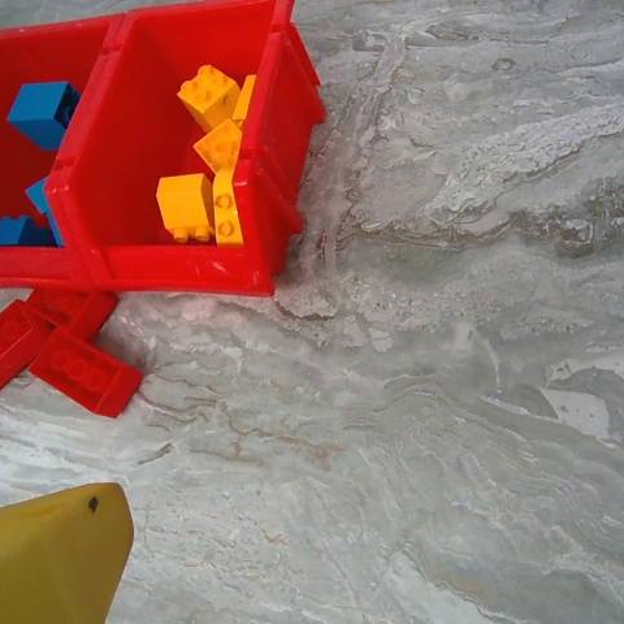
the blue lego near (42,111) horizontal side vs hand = Left.
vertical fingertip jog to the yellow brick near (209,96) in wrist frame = Up: 0.059 m.
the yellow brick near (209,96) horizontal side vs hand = Left.
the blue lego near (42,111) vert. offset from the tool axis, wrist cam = Up: 0.051 m.
